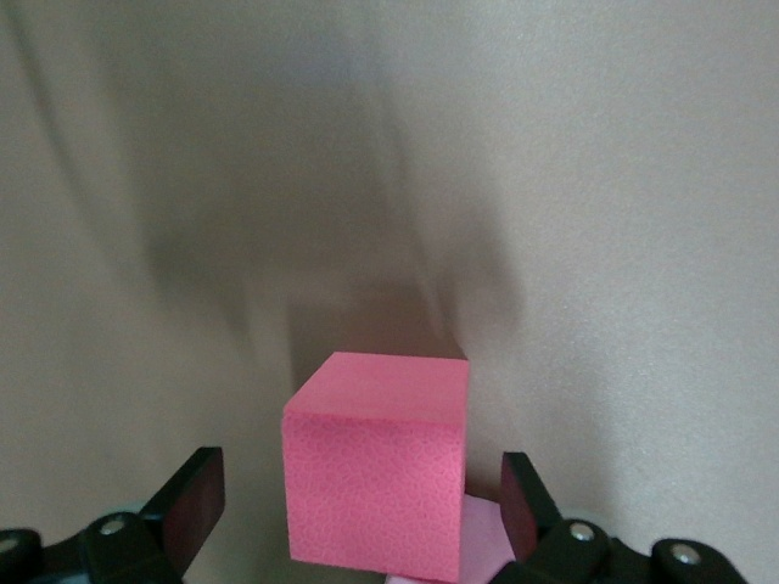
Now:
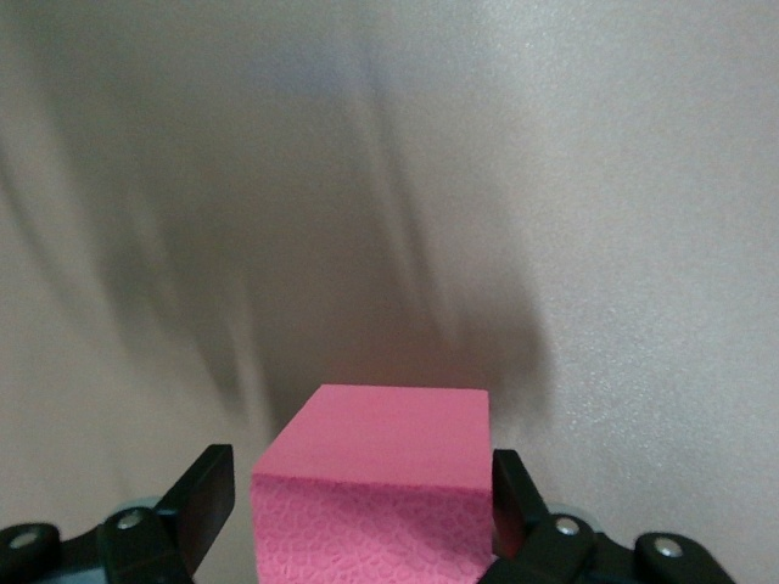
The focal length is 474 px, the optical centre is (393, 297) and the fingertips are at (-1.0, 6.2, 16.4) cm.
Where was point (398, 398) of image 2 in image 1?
[394, 364]
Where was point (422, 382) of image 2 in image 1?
[414, 353]
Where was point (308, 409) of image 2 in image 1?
[324, 369]
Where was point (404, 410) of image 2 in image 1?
[398, 373]
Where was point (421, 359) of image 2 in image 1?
[414, 334]
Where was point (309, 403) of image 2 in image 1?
[325, 365]
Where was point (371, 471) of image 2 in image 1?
[374, 411]
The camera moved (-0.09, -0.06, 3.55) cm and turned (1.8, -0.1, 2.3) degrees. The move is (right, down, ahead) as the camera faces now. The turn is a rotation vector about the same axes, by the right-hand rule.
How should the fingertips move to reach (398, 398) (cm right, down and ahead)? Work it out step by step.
Match in image 1: (394, 364)
Lens distortion: small
Without the rotation = (394, 364) rotated by (-1.8, 0.1, -2.3) degrees = (398, 379)
Parallax in y = 379 − 398 = -19 px
Pixels from centre = 379 − 297 = 82 px
Depth = (focal length × move down − pixels from centre × move ahead) ÷ parallax = (474 × (-0.06) − 82 × 3.55) ÷ (-19) = (-28.44 − 291.1) ÷ (-19) = -319.54 ÷ (-19) = 16.8 cm
Right of the camera = (x − centre x) × depth ÷ focal length = (398 − 393) × 16.8 ÷ 474 = 0.2 cm
Down from the camera = (y − centre y) × depth ÷ focal length = (398 − 297) × 16.8 ÷ 474 = 3.6 cm
Offset = (right, down, depth) − fingertips = (0.2, 3.6, 16.8) − (-1.0, 6.2, 16.4) = (1.2, -2.6, 0.4) cm
Would the fingertips close on that exact spot? no
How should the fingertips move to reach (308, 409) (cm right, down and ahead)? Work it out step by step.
Match in image 1: (324, 369)
Lens distortion: small
Without the rotation = (324, 369) rotated by (-1.8, 0.1, -2.3) degrees = (328, 387)
Parallax in y = 387 − 409 = -22 px
Pixels from centre = 387 − 297 = 90 px
Depth = (focal length × move down − pixels from centre × move ahead) ÷ parallax = (474 × (-0.06) − 90 × 3.55) ÷ (-22) = (-28.44 − 319.5) ÷ (-22) = -347.94 ÷ (-22) = 15.8 cm
Right of the camera = (x − centre x) × depth ÷ focal length = (308 − 393) × 15.8 ÷ 474 = -2.8 cm
Down from the camera = (y − centre y) × depth ÷ focal length = (409 − 297) × 15.8 ÷ 474 = 3.7 cm
Offset = (right, down, depth) − fingertips = (-2.8, 3.7, 15.8) − (-1.0, 6.2, 16.4) = (-1.8, -2.5, -0.6) cm
Would the fingertips close on that exact spot? no
